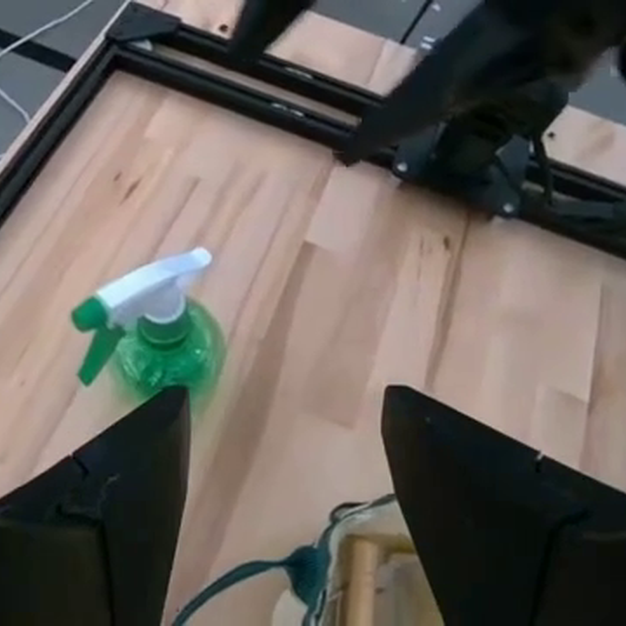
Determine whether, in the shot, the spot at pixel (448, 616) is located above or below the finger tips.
Below
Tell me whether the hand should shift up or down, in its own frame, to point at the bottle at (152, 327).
Down
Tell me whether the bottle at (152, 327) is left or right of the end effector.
Left
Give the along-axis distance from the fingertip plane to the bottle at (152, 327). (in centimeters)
About 22.9 centimeters
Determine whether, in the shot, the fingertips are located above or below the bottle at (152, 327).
Below
